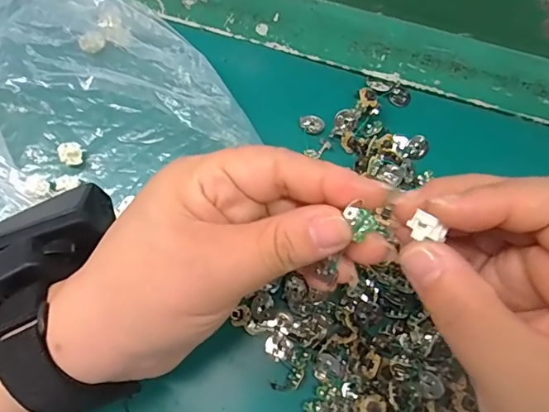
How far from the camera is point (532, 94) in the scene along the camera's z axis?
316 millimetres

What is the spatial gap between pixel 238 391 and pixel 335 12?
0.270 meters

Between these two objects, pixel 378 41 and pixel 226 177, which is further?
pixel 378 41

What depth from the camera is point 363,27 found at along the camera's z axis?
332 millimetres

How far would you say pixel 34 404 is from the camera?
178 millimetres

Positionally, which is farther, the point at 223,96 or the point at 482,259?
the point at 223,96

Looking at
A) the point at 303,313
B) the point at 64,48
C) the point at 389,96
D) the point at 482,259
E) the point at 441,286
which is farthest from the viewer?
the point at 389,96

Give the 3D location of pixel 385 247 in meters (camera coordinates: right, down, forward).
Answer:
(0.041, 0.015, 0.175)

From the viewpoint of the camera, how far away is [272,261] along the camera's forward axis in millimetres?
170

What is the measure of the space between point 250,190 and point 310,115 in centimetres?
14.7

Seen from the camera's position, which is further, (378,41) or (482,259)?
(378,41)

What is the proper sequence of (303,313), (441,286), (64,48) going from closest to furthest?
(441,286)
(64,48)
(303,313)

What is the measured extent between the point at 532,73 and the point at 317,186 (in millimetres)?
231

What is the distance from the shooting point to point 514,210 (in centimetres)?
14.8

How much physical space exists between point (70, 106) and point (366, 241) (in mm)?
231

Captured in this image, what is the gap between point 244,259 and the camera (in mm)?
167

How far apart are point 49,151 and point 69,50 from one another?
0.277ft

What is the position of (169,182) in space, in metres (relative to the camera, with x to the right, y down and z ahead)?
(-0.039, -0.009, 0.177)

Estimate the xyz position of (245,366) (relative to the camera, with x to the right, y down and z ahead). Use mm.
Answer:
(-19, 108, 321)

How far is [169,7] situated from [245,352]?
244 millimetres

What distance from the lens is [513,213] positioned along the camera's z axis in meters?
0.148

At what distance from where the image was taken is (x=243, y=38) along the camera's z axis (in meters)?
0.329

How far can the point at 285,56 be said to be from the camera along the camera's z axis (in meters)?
0.325
